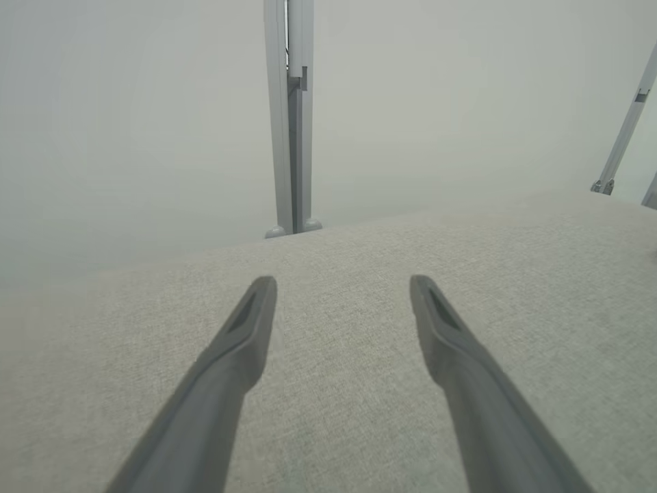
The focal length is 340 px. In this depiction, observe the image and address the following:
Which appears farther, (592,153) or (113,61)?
(592,153)

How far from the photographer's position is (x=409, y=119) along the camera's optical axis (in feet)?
2.085

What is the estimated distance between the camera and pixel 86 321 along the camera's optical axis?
214 millimetres

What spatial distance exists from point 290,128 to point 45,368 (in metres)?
0.476

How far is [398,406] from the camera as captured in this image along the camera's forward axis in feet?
0.497

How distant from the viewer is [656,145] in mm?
882

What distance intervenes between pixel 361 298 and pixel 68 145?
44.8 centimetres

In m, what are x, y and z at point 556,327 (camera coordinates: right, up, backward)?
(0.146, -0.052, -0.201)

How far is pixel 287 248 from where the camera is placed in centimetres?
30.0

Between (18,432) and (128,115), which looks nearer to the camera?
(18,432)

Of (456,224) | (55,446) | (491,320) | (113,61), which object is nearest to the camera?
(55,446)

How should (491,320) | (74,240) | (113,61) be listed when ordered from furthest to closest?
(74,240), (113,61), (491,320)

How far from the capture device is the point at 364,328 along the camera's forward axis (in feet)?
0.654

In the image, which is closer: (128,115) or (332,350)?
(332,350)

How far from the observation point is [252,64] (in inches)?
19.43

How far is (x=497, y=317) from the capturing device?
208mm

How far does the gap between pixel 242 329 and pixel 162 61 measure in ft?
1.606

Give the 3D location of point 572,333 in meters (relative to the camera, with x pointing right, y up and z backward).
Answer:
(0.155, -0.055, -0.197)

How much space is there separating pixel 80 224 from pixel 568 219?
0.641 meters

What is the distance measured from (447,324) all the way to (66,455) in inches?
6.42

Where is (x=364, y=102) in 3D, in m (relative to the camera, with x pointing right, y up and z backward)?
(0.064, 0.250, -0.587)

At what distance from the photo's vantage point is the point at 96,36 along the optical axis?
16.18 inches

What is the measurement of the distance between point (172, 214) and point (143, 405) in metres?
0.427
